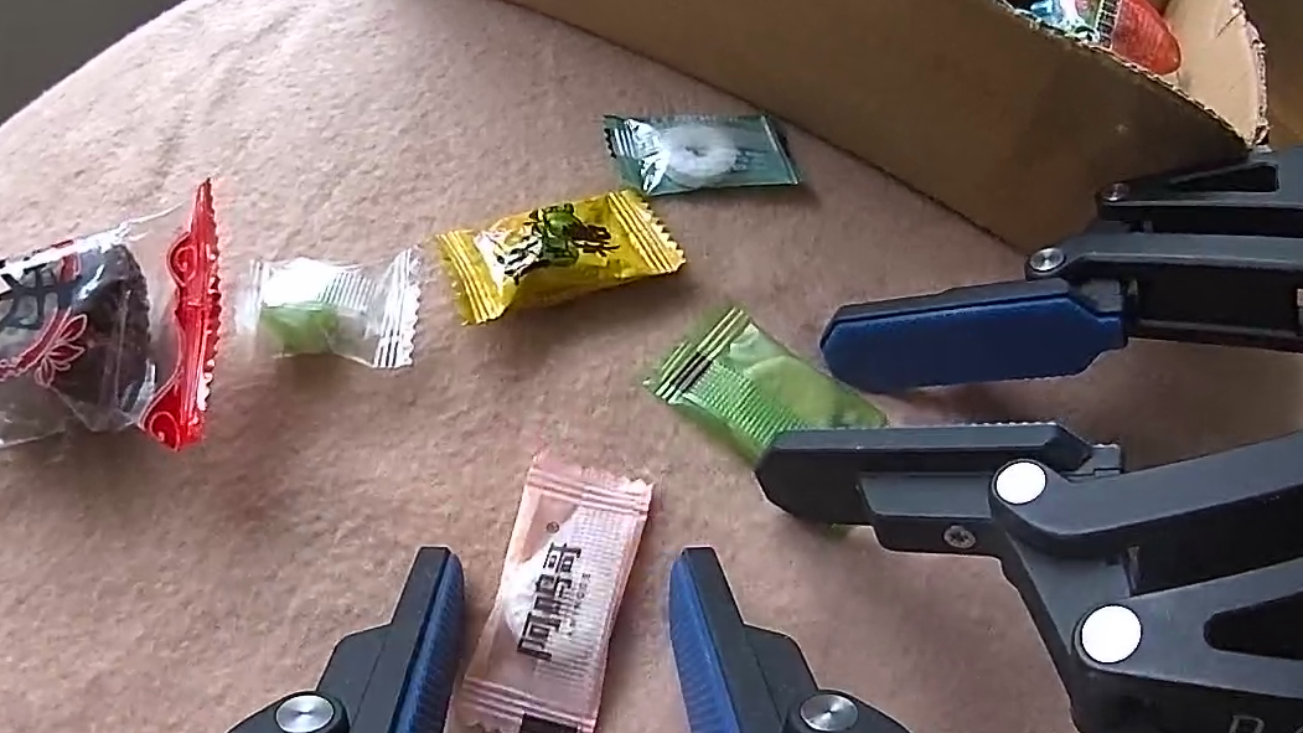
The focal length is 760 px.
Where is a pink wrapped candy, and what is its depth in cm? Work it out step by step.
Position in the image: (560, 621)
Endpoints: (498, 589), (615, 619)
Span in the image = sqrt((615 - 498)^2 + (619 - 589)^2) = 121 px
Real span ≈ 2.0 cm
Depth = focal length * real span / span in the image = 760 * 2.0 / 121 = 12.6 cm
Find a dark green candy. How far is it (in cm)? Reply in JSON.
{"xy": [699, 153], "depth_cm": 17.1}
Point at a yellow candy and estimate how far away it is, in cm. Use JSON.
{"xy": [557, 254], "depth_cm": 14.9}
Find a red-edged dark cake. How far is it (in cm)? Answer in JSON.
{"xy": [55, 335], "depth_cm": 11.8}
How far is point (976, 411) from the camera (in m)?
0.14
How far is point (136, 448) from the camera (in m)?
0.14
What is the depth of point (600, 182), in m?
0.17
